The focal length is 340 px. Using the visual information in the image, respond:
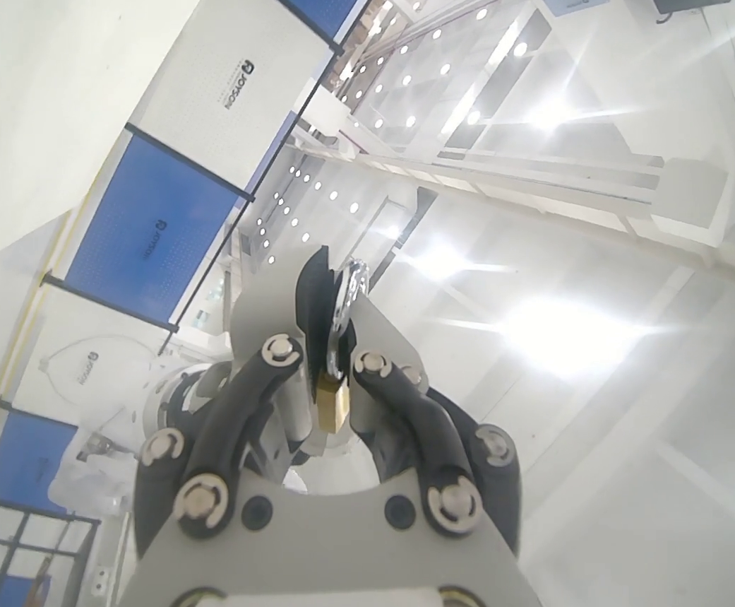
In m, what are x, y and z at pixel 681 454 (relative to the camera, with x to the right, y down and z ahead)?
(2.553, 1.231, 2.827)

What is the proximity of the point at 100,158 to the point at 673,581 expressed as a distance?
4.200 metres

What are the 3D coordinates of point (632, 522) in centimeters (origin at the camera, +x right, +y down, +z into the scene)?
(220.9, 182.2, 290.7)

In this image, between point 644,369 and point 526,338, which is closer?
point 644,369

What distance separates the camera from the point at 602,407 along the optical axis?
3.363 metres

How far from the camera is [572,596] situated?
9.957 feet

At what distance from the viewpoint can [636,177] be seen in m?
3.494

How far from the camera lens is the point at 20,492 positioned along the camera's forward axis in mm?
3341

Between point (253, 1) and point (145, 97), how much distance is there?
1.096m

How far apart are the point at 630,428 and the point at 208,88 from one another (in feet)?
15.092

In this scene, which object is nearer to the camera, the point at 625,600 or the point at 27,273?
the point at 27,273

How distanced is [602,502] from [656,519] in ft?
1.342

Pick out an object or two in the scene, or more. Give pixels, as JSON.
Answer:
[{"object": "lock", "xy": [332, 406]}]

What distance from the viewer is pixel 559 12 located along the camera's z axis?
9.337 ft

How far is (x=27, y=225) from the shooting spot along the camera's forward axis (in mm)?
343

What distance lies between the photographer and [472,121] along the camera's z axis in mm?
5239

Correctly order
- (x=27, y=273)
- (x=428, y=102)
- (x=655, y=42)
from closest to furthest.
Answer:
(x=27, y=273)
(x=655, y=42)
(x=428, y=102)

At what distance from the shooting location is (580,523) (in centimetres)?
318.2
